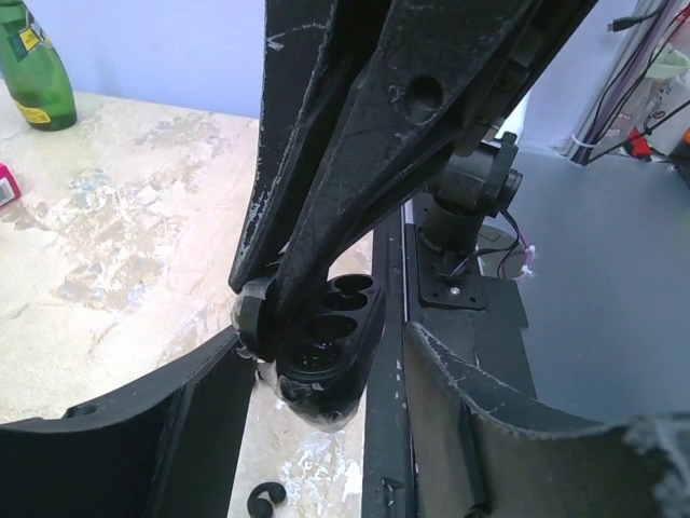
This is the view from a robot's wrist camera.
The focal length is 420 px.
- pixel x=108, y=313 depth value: 37.8 centimeters
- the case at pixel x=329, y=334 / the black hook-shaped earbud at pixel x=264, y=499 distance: 21.5 centimeters
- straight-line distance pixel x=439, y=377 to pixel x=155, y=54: 72.5 centimeters
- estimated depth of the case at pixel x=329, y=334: 12.9 centimeters
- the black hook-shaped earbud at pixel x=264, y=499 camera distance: 28.4 centimeters
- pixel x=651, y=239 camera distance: 56.5 centimeters
